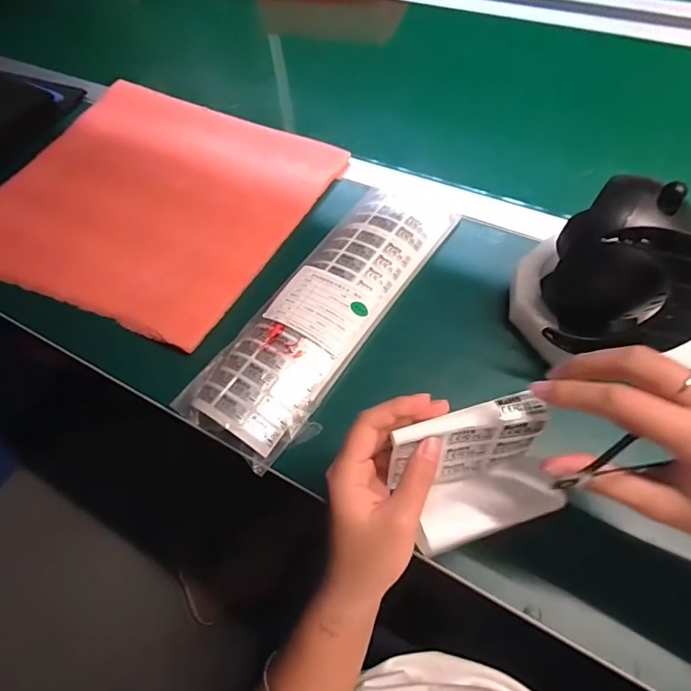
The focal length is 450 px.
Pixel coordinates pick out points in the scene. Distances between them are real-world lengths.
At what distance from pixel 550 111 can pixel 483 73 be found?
15.1cm

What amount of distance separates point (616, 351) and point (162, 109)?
2.189 feet

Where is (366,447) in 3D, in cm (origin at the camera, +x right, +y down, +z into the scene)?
(1.3, 6.4, 27.7)

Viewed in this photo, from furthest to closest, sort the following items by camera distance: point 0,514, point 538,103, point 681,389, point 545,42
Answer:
point 0,514
point 538,103
point 545,42
point 681,389

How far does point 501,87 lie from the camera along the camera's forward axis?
87.8 cm

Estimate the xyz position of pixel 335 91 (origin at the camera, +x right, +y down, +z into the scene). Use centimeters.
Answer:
(-2.5, -62.0, 109.1)

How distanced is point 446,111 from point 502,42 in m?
0.195

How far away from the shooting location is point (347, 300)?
440 millimetres

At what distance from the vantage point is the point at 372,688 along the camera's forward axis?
0.375m

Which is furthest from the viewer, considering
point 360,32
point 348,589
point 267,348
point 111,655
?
point 111,655

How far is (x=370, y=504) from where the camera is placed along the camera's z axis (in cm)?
27.3

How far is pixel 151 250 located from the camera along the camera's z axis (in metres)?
0.521

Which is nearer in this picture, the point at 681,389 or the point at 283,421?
the point at 681,389

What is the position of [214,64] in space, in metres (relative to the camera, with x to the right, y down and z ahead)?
(-0.320, -0.689, 1.094)

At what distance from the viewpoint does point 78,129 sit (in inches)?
25.12

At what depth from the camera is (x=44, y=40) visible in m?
0.973

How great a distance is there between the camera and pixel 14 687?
115.7 cm

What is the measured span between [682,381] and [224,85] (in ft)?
3.996

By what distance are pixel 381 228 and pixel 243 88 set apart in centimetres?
87.7

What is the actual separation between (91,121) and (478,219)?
0.564 metres

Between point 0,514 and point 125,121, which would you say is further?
point 0,514

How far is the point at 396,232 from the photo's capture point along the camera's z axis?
0.481 metres

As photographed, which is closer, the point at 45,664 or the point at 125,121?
the point at 125,121
